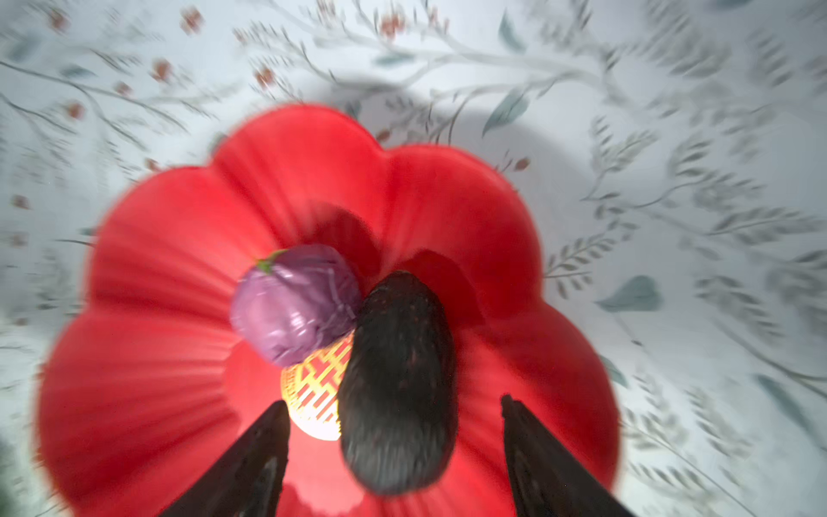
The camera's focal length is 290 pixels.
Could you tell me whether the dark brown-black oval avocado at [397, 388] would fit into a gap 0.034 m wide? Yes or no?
No.
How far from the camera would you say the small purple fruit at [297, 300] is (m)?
About 0.123 m.
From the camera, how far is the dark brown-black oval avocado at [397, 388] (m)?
About 0.113 m.
